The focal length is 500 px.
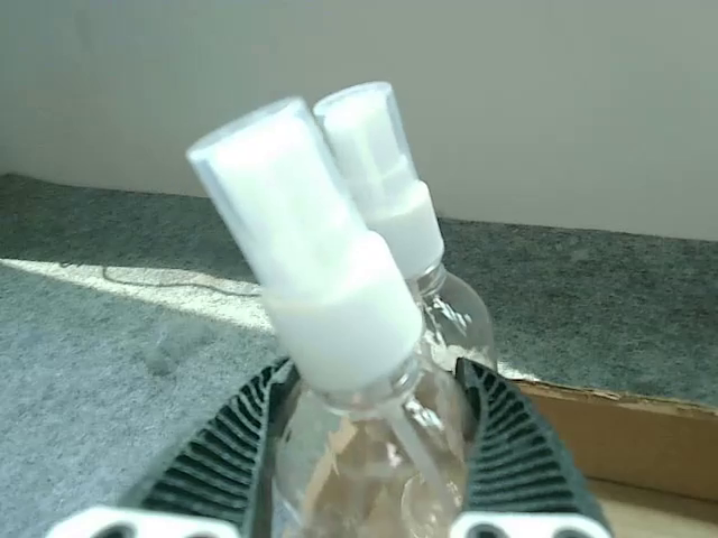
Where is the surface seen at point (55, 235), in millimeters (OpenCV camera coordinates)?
(-261, -28, 419)

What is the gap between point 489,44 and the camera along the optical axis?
0.912 feet

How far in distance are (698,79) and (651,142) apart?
37 millimetres

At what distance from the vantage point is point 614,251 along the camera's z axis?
0.956 ft

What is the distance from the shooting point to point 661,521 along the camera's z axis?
0.166m

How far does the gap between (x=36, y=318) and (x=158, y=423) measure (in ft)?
0.492

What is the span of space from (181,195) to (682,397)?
402 mm

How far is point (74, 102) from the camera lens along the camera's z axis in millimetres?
440

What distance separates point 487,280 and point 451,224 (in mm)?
68

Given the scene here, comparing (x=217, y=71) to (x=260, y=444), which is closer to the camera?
(x=260, y=444)

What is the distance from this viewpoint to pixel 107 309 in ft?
1.047

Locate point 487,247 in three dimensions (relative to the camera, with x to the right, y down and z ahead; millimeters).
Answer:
(72, -14, 315)

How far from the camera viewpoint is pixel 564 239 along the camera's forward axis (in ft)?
1.014

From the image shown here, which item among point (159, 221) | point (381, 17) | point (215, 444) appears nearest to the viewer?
point (215, 444)

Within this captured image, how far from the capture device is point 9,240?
1.397ft

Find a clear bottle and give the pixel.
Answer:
(359, 447)

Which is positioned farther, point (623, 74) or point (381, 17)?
point (381, 17)

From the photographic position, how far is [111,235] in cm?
40.3
